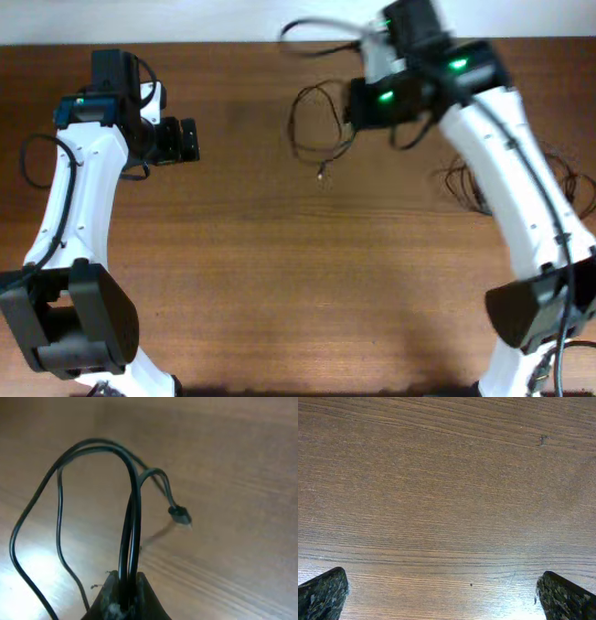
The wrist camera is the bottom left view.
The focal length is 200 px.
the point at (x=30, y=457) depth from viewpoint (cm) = 43
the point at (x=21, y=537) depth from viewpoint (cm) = 43
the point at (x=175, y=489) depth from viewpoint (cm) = 34
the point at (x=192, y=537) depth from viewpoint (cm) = 33
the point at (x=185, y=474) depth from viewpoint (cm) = 33
